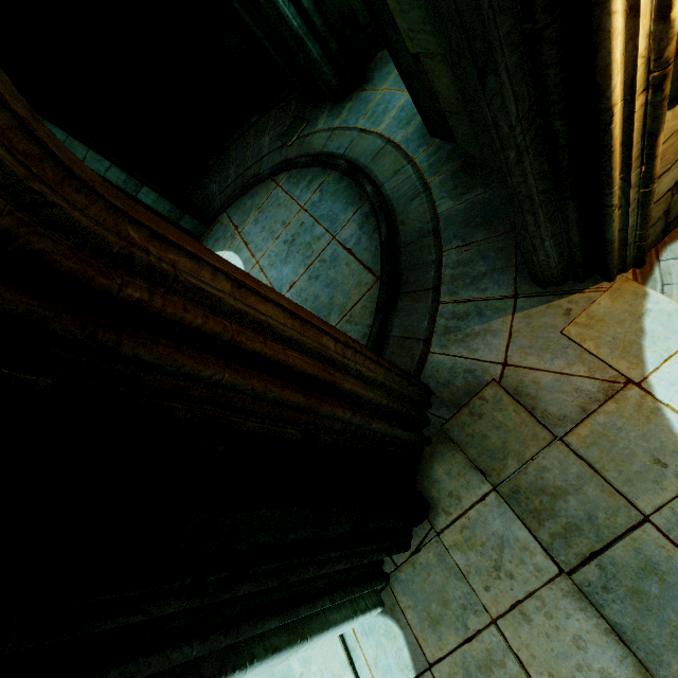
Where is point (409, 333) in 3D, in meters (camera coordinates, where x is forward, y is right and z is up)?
(4.68, 0.97, 0.08)

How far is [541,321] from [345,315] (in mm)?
2842

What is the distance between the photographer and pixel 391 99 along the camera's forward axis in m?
6.86

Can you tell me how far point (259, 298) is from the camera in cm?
213

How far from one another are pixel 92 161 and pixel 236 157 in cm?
406

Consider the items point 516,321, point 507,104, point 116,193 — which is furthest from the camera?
point 516,321

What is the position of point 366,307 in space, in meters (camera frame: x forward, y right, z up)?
(5.41, 0.43, 0.50)

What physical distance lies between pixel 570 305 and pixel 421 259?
205 cm

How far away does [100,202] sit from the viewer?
1463 millimetres

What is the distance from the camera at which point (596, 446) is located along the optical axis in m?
3.04

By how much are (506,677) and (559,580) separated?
937 mm

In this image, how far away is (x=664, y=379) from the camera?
2.95m

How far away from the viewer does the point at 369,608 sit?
11.4ft

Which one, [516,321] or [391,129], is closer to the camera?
[516,321]

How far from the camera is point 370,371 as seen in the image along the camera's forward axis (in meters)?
3.08

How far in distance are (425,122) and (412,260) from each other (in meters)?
2.41

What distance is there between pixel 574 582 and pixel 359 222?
220 inches

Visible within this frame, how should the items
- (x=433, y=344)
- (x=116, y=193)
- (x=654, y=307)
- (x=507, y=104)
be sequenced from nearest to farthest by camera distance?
(x=116, y=193), (x=507, y=104), (x=654, y=307), (x=433, y=344)

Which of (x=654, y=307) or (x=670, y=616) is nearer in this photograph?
(x=670, y=616)

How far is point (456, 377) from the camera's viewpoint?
13.4ft

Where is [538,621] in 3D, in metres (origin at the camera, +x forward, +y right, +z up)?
(2.90, 1.71, -2.42)

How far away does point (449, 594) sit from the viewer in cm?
335

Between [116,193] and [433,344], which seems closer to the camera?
[116,193]
